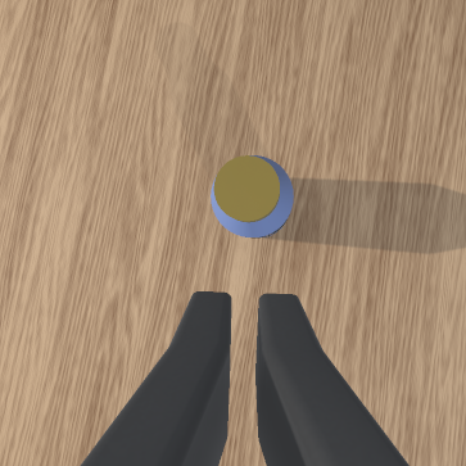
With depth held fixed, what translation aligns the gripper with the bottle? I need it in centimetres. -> right by 0.4 and up by 0.2
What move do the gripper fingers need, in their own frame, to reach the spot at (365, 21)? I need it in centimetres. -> right by 9.0, up by 9.3 and forward by 24.7
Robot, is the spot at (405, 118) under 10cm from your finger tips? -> No.
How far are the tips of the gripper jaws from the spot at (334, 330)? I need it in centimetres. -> 20.8
